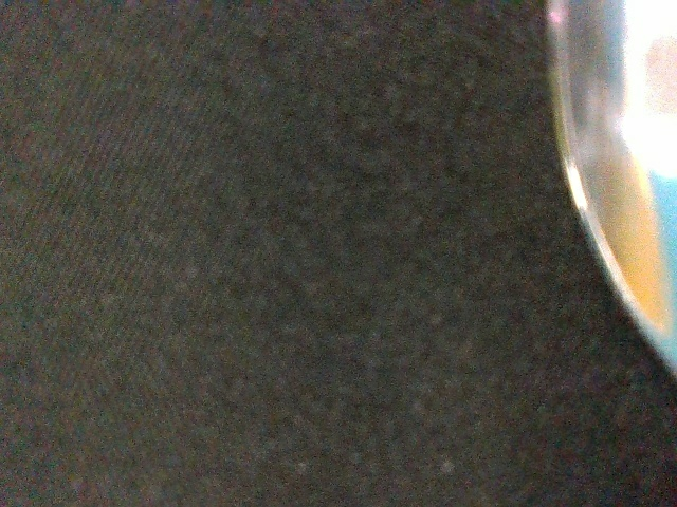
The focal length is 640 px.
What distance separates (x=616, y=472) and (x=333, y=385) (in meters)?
0.022

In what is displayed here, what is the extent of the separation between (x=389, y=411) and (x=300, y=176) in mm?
19

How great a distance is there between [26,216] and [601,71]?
0.044m

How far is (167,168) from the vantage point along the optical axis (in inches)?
1.90

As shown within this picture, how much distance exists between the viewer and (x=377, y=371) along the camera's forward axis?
0.158 feet

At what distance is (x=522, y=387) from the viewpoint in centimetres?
4.8

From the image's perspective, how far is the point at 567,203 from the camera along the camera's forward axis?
48 millimetres

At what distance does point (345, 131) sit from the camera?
48 mm

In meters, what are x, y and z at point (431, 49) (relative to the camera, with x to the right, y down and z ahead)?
(0.007, -0.015, 0.048)

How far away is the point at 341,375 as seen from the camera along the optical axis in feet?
0.158

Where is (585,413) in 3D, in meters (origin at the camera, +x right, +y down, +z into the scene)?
(0.018, 0.012, 0.048)

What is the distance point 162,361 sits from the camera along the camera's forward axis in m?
0.048

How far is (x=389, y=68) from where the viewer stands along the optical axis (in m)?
0.048

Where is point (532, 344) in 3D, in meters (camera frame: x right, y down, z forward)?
(0.014, 0.007, 0.048)

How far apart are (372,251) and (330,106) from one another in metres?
0.011

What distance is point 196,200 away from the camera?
4.8cm
